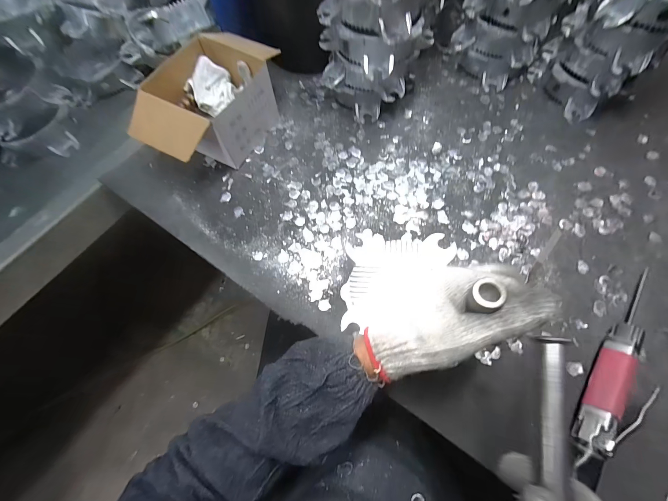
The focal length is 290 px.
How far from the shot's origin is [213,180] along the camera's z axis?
473 mm

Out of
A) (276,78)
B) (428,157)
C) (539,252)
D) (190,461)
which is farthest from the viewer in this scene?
(276,78)

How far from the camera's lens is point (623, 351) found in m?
0.323

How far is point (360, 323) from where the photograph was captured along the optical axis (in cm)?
33.0

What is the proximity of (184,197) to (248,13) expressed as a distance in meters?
0.322

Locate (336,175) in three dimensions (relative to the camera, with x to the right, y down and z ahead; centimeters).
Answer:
(0.3, -11.9, 46.3)

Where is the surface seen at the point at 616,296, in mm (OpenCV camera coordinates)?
(364, 59, 375)

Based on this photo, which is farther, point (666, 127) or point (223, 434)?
point (666, 127)

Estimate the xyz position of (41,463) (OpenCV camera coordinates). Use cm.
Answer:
(-108.3, 78.8, 107.8)

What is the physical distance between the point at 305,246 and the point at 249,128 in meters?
0.210

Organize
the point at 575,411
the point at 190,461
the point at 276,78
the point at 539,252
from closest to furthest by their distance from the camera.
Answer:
1. the point at 190,461
2. the point at 575,411
3. the point at 539,252
4. the point at 276,78

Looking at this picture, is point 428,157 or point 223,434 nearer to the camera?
point 223,434

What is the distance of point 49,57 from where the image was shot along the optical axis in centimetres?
52.6

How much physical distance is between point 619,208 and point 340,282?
1.376 ft

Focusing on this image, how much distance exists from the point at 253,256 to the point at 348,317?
16.7 cm

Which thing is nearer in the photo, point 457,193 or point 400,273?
point 400,273

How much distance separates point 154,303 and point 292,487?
127.8cm

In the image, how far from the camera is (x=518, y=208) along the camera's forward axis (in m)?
0.427

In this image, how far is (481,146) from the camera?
475 millimetres

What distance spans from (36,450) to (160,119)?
4.598ft

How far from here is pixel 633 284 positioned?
37.7 cm

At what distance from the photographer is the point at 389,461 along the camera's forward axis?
14.74 inches

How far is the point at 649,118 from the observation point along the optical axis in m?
0.486
